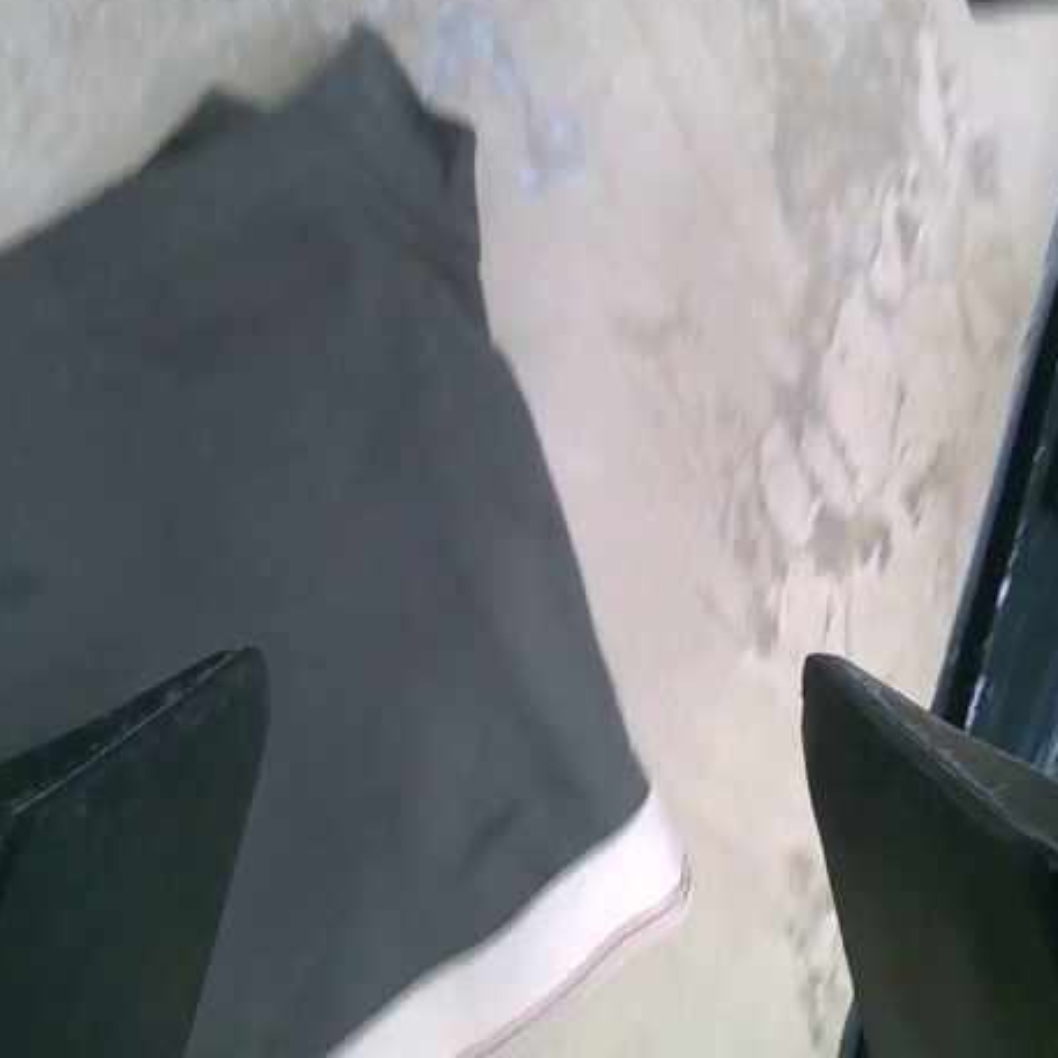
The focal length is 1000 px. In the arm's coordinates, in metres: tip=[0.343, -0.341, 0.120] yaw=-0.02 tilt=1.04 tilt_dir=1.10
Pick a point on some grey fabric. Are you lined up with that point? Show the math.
Grey fabric: at (167, 450)
Spot straight below the gripper: (276, 628)
Error right in the picture ≈ -0.026 m
Error up in the picture ≈ 0.039 m
Picture right, in the arm's axes = (cos(yaw), sin(yaw)) = (cos(-0.02), sin(-0.02)) = (1.000, -0.020)
Picture up, in the arm's axes = (-sin(yaw), cos(yaw)) = (0.020, 1.000)
Move = error right · picture right + error up · picture up = -0.026 · (1.000, -0.020) + 0.039 · (0.020, 1.000) = (-0.025, 0.040) m
Goal = tip + move = (0.343, -0.341) + (-0.025, 0.040) = (0.318, -0.301) m
Length of the move = √((-0.025)² + 0.040²) = 0.047 m
Lined up (within 0.02 m)? 0.047 ≥ 0.02, so no
